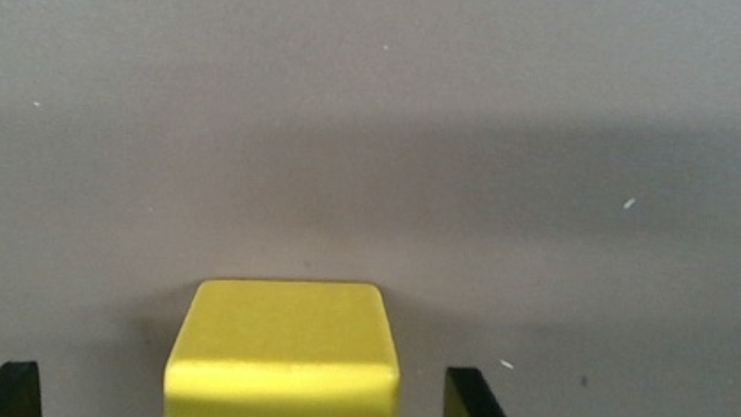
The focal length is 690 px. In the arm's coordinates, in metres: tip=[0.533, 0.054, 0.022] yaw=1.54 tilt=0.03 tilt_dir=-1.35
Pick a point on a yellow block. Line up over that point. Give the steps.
Yellow block: at (283, 371)
Going straight down, the gripper lands at: (248, 384)
Error right in the picture ≈ 0.010 m
Error up in the picture ≈ 0.011 m
Picture right, in the arm's axes = (cos(yaw), sin(yaw)) = (cos(1.54), sin(1.54)) = (0.031, 1.000)
Picture up, in the arm's axes = (-sin(yaw), cos(yaw)) = (-1.000, 0.031)
Move = error right × picture right + error up × picture up = 0.010 × (0.031, 1.000) + 0.011 × (-1.000, 0.031) = (-0.011, 0.010) m
Goal = tip + move = (0.533, 0.054) + (-0.011, 0.010) = (0.522, 0.064) m
Distance to move = √((-0.011)² + 0.010²) = 0.015 m
Lined up already (within 0.02 m)? 0.015 < 0.02, so yes
